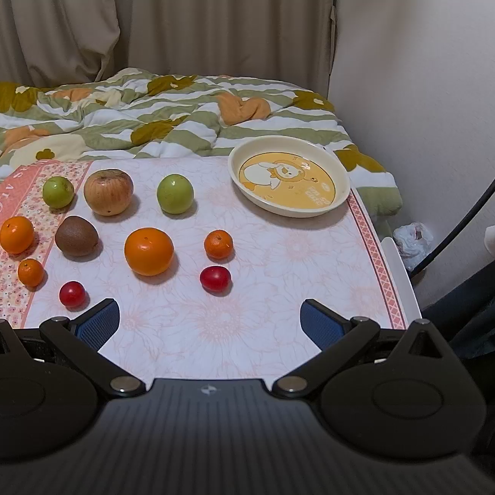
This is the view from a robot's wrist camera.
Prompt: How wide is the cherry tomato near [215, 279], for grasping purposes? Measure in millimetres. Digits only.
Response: 35

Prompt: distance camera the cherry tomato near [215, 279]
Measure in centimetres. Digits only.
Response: 31.6

